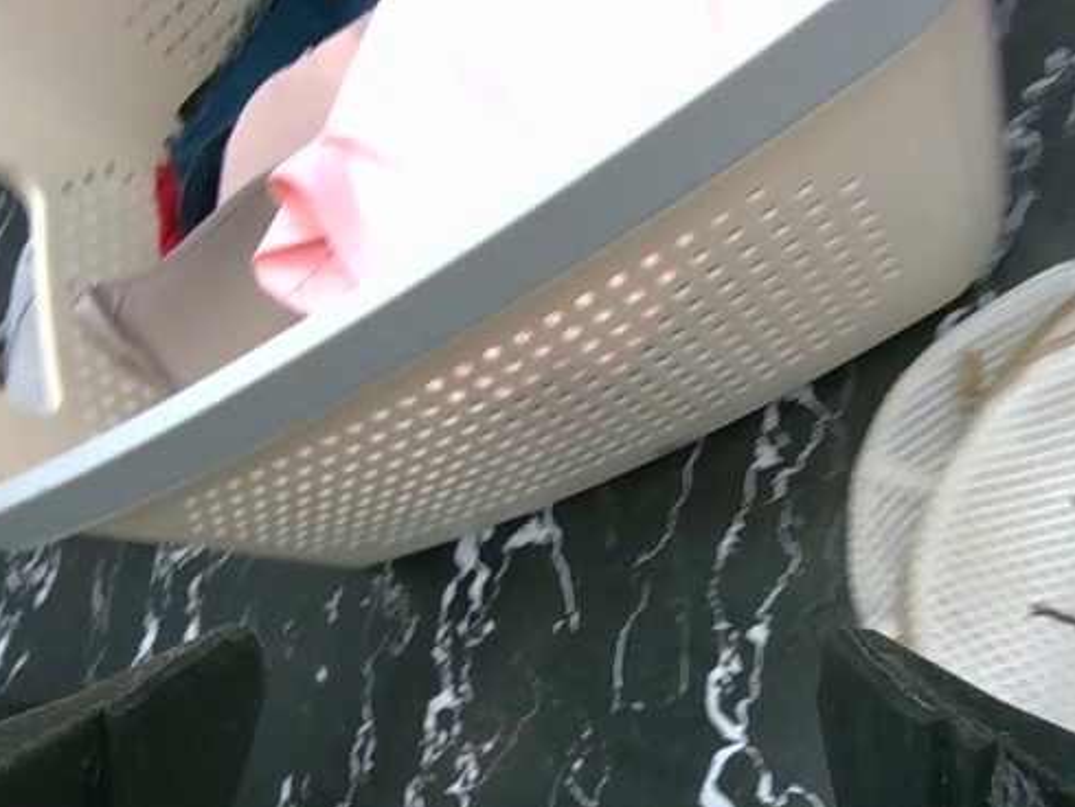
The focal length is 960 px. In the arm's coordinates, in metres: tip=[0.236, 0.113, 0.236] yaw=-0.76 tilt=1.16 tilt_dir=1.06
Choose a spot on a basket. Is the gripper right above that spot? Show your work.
Basket: pixel (661, 292)
Going straight down, the gripper lands at: (860, 699)
Error right in the image ~ -0.016 m
Error up in the image ~ 0.104 m
Image right, in the arm's axes = (cos(yaw), sin(yaw)) = (cos(-0.76), sin(-0.76)) = (0.725, -0.689)
Image up, in the arm's axes = (-sin(yaw), cos(yaw)) = (0.689, 0.725)
Move = error right * image right + error up * image up = -0.016 * (0.725, -0.689) + 0.104 * (0.689, 0.725) = (0.060, 0.086) m
Target = tip + move = (0.236, 0.113) + (0.060, 0.086) = (0.296, 0.199) m
Length of the move = sqrt(0.060**2 + 0.086**2) = 0.105 m
Lined up (within 0.02 m)? 0.105 >= 0.02, so no
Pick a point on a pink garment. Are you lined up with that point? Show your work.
Pink garment: pixel (501, 86)
Going straight down, the gripper lands at: (860, 699)
Error right in the image ~ -0.058 m
Error up in the image ~ 0.173 m
Image right, in the arm's axes = (cos(yaw), sin(yaw)) = (cos(-0.76), sin(-0.76)) = (0.725, -0.689)
Image up, in the arm's axes = (-sin(yaw), cos(yaw)) = (0.689, 0.725)
Move = error right * image right + error up * image up = -0.058 * (0.725, -0.689) + 0.173 * (0.689, 0.725) = (0.077, 0.165) m
Target = tip + move = (0.236, 0.113) + (0.077, 0.165) = (0.313, 0.278) m
Length of the move = sqrt(0.077**2 + 0.165**2) = 0.182 m
Lined up (within 0.02 m)? 0.182 >= 0.02, so no
